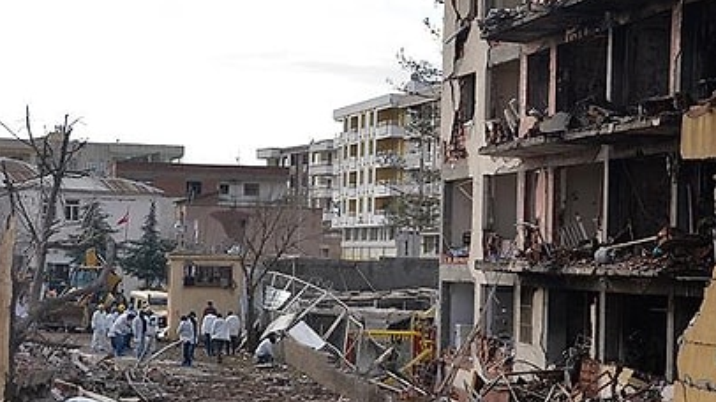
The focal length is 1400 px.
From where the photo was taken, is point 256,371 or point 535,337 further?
point 256,371

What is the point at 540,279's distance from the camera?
2871cm

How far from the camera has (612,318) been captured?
26195 millimetres

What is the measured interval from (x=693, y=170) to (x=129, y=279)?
43283mm

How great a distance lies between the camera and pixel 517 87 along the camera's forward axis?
32730 millimetres

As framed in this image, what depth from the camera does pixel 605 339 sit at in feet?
85.7

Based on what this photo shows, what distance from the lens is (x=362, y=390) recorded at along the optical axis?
101 ft

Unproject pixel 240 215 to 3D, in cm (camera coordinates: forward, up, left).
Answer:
(7366, -79, 616)

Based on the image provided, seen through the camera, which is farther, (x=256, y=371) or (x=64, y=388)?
(x=256, y=371)

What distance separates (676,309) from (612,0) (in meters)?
5.98

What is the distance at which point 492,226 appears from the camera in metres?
33.2

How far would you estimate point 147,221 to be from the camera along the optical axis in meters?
67.8

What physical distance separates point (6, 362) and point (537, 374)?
15.5 m

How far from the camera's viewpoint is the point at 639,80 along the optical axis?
27.0 meters

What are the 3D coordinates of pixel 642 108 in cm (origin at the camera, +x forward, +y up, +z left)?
(2358, 154, -475)

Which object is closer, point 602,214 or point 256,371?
point 602,214

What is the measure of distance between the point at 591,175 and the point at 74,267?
81.8ft

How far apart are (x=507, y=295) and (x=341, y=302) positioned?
35.1 ft

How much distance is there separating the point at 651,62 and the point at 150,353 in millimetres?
17884

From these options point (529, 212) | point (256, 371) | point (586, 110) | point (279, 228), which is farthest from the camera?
point (279, 228)

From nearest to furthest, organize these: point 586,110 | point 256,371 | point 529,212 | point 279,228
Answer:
point 586,110 < point 529,212 < point 256,371 < point 279,228

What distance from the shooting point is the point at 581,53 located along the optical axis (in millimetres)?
29292

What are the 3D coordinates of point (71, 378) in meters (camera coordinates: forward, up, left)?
(30.09, -3.82, 6.19)
